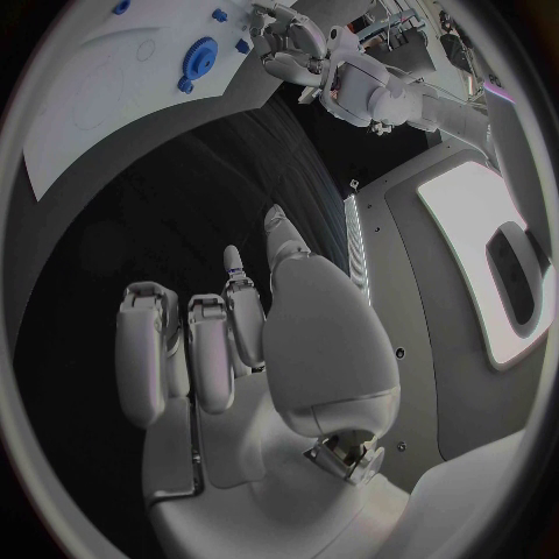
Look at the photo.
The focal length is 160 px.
**Quick one: depth of the spot at (332, 170)?
1) 2.49 meters 2) 3.53 meters**
1

**Quick one: depth of the spot at (223, 234)?
1) 0.64 meters 2) 0.90 meters**
1

**Quick one: depth of the spot at (387, 231)?
1) 2.88 meters 2) 4.88 meters 3) 1.71 meters 4) 8.25 meters**
3

**Quick one: depth of the spot at (348, 157)?
1) 3.14 meters 2) 2.24 meters 3) 4.41 meters**
2

